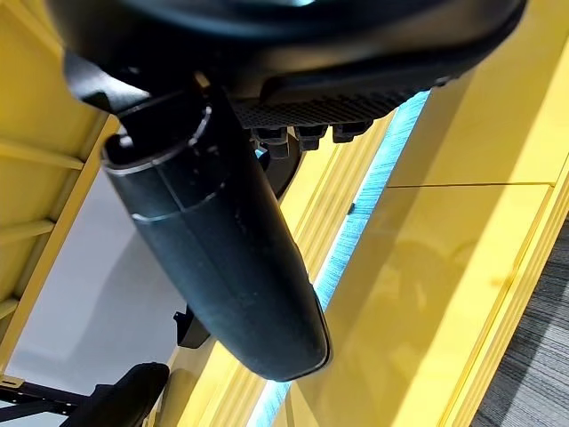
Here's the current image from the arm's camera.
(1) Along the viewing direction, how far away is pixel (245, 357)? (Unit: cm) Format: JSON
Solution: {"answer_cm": 8.1}
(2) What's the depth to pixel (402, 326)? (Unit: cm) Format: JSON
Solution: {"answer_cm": 54.5}
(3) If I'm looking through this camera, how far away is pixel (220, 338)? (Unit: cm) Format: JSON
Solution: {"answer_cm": 7.7}
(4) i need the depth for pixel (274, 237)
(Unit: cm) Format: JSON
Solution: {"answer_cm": 6.8}
